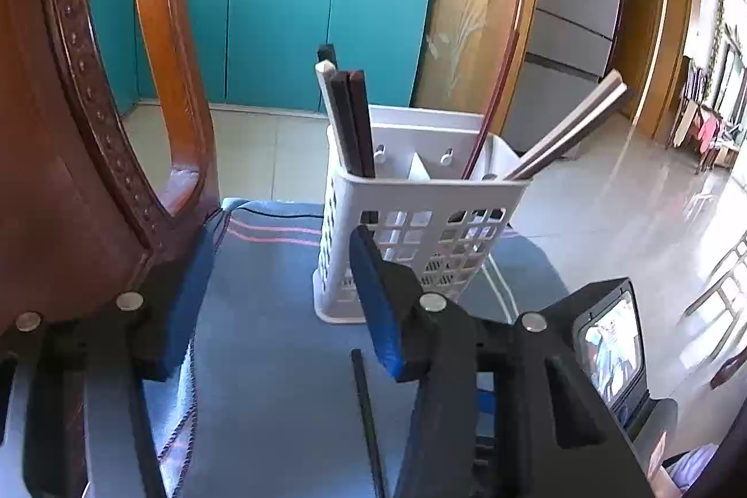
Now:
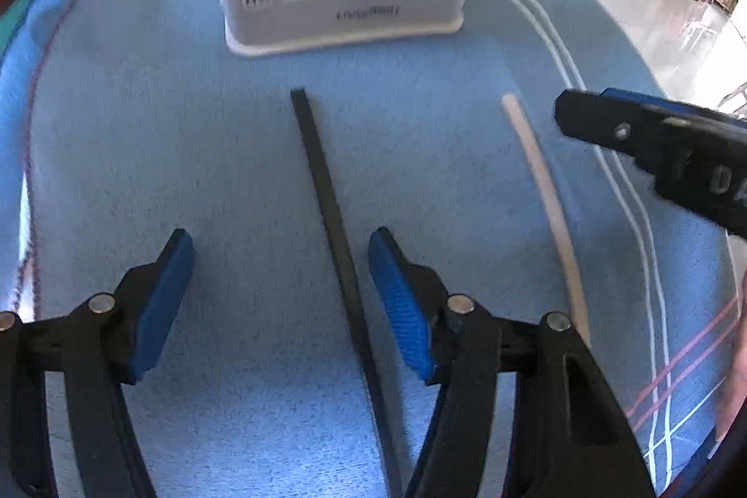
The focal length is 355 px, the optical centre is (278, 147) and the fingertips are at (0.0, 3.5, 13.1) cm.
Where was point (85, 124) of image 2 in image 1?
[226, 347]
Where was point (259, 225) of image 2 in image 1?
[327, 430]
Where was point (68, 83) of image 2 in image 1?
[213, 318]
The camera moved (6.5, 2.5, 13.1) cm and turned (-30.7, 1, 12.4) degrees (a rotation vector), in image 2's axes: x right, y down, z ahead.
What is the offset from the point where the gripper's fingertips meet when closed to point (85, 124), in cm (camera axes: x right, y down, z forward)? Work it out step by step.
Same point in image 1: (226, 347)
Lens distortion: too large to triangulate
Estimated depth ≈ 14.9 cm
Right of the camera ≈ -9.1 cm
Down from the camera ≈ -1.0 cm
From the fingertips = (right, down, depth) - fingertips = (-9.1, -1.0, 14.9) - (0.0, 3.5, 13.1) = (-9.1, -4.5, 1.8) cm
Between the fingers? no
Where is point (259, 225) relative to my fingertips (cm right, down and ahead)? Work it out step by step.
Same point in image 1: (327, 430)
Lens distortion: too large to triangulate
Estimated depth ≈ 12.8 cm
Right of the camera = (x - centre x) · depth / focal length = (259 - 278) · 12.8 / 355 = -0.7 cm
Down from the camera = (y - centre y) · depth / focal length = (225 - 147) · 12.8 / 355 = 2.8 cm
From the fingertips = (right, down, depth) - fingertips = (-0.7, 2.8, 12.8) - (0.0, 3.5, 13.1) = (-0.7, -0.7, -0.3) cm
Between the fingers? yes
